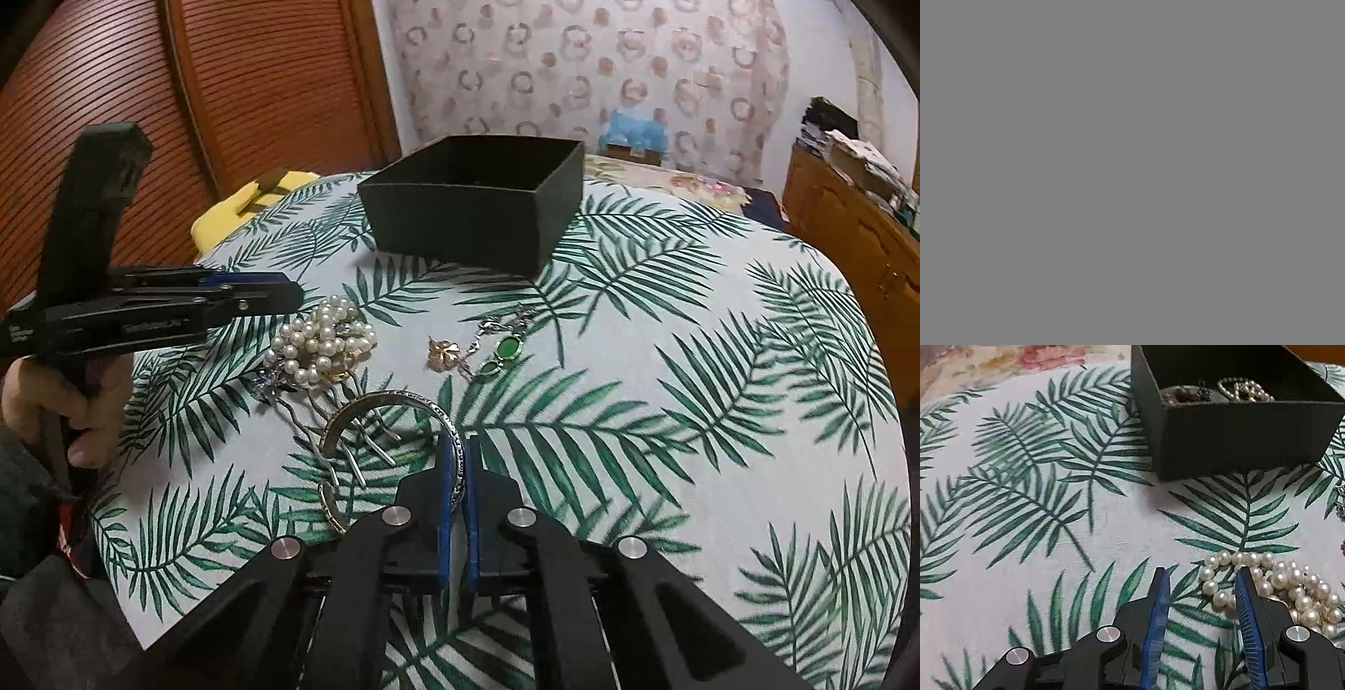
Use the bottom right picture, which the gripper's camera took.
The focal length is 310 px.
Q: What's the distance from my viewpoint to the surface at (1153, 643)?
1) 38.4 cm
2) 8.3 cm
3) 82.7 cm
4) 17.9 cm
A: 2
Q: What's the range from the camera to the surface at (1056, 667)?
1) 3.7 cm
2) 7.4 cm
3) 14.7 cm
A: 2
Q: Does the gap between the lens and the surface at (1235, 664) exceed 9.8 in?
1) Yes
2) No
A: 2
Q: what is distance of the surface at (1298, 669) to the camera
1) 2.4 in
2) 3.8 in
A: 1
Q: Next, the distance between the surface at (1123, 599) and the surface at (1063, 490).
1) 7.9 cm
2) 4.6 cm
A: 1
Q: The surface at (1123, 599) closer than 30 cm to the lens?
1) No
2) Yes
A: 2
